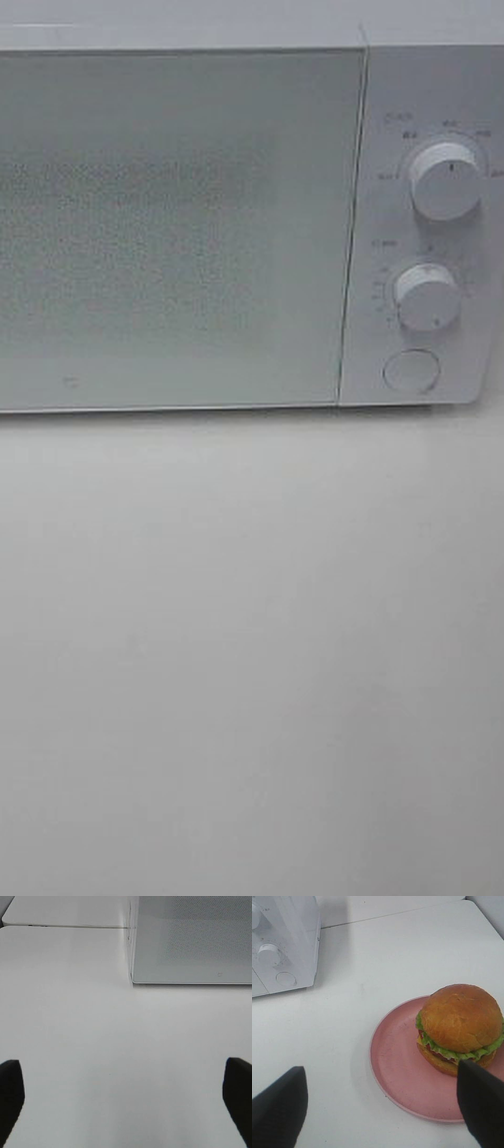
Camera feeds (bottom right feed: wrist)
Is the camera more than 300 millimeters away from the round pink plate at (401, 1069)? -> yes
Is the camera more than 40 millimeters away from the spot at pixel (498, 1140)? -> yes
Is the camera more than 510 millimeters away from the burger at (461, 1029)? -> no
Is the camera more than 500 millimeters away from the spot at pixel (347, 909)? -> yes
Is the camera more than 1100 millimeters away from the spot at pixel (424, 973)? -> no
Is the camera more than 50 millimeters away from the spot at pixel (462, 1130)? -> yes
